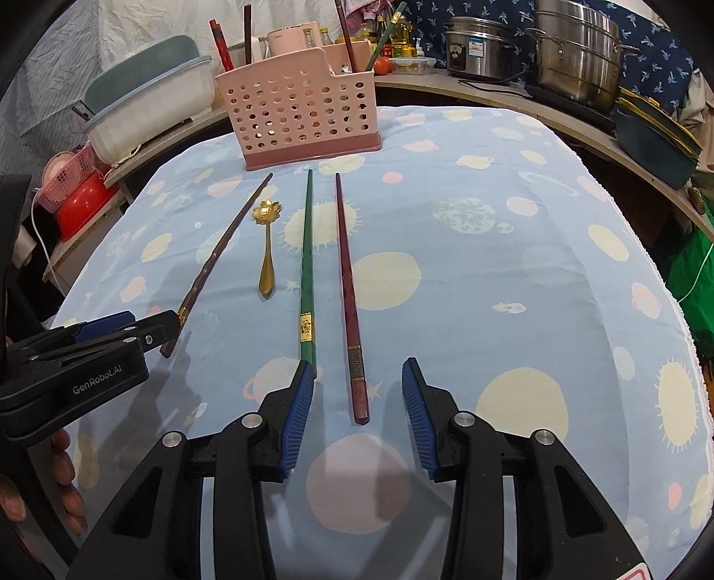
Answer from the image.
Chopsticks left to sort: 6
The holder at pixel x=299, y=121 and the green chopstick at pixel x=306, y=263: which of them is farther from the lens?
The holder
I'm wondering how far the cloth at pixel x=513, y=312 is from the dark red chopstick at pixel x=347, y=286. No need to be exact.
10 centimetres
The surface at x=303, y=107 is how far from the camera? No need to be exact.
26 centimetres
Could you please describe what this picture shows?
A black gripper reaches over a table with a light blue cloth, where chopsticks and a gold spoon lie in front of a pink basket, with pots and tubs in the background.
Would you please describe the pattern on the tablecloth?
It has pale planets, suns and round spots on a light blue background.
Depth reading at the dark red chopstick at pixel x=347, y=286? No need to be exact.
18 centimetres
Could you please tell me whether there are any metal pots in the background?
Yes, there are.
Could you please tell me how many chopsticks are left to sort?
There are 6 chopsticks left to sort.
